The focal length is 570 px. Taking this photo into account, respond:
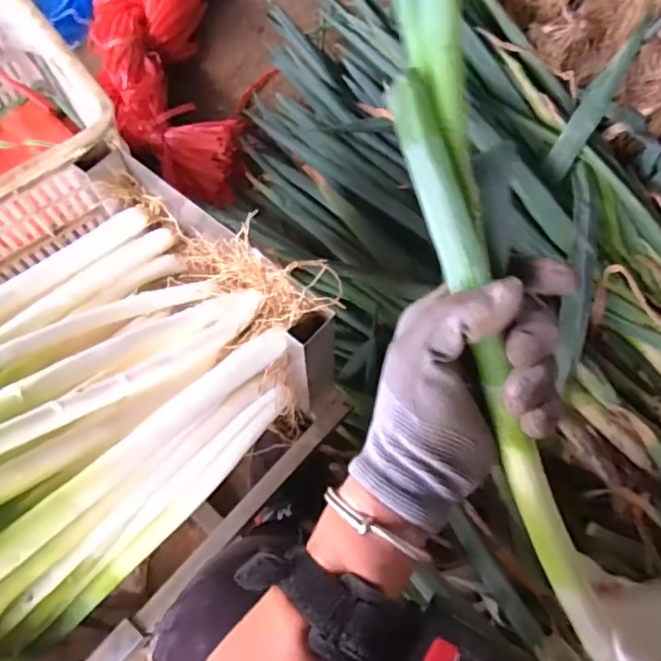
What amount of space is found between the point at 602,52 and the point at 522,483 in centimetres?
72.4

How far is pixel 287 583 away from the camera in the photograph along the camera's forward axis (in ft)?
0.864

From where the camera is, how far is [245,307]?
49.1cm

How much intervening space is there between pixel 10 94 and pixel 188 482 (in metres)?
0.665

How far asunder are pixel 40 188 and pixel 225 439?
0.347 metres

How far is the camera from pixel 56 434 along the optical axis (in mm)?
416

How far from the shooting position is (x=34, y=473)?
407 mm

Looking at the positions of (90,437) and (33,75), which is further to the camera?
(33,75)

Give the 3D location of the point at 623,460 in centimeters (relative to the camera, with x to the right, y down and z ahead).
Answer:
(36.3, 16.1, 70.1)

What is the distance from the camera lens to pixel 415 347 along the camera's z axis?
0.835ft

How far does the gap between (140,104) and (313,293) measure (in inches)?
25.58

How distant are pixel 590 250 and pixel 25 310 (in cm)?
63.2

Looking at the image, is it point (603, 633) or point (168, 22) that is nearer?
point (603, 633)

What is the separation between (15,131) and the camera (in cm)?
83.6

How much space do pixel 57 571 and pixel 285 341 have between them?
0.812ft

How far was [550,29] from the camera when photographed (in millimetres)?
796

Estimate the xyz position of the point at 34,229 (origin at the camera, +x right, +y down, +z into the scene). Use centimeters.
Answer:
(-34.0, -11.6, 65.6)

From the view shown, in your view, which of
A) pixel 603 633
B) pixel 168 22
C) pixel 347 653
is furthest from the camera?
pixel 168 22

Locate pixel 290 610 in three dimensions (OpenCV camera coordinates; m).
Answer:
(-0.018, 0.128, 0.256)

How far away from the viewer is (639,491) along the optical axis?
0.683 m

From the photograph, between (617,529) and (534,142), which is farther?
(534,142)

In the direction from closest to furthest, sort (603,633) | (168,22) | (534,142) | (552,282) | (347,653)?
(347,653), (552,282), (603,633), (534,142), (168,22)

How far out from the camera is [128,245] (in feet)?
1.885
